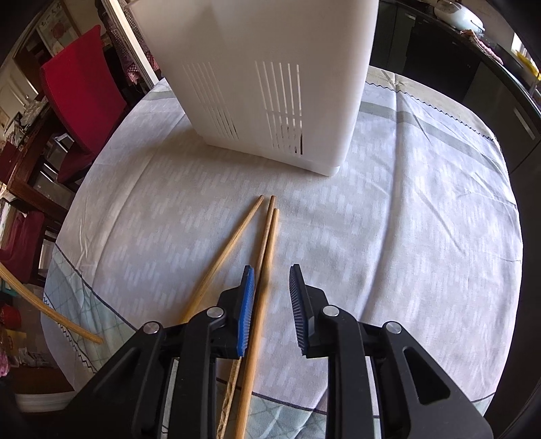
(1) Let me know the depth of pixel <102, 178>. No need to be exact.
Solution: I'd say 21 cm.
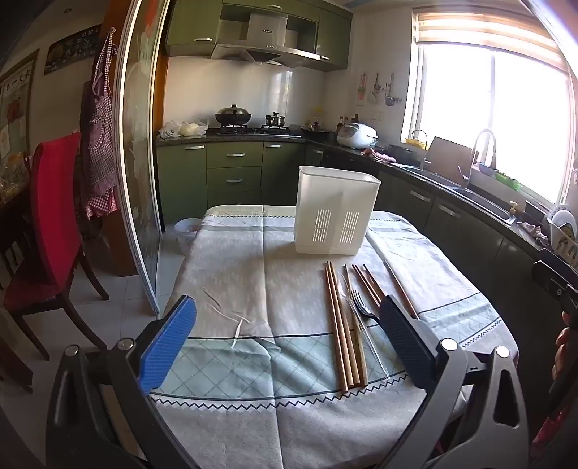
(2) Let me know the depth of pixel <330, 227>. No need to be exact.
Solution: I'd say 40 cm.
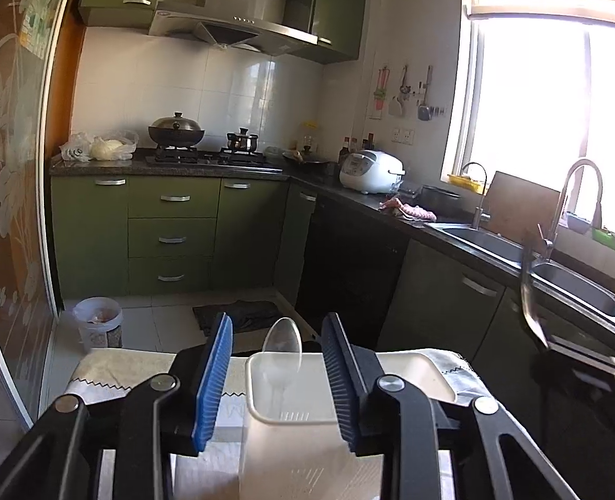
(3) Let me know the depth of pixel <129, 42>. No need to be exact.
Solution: I'd say 145 cm.
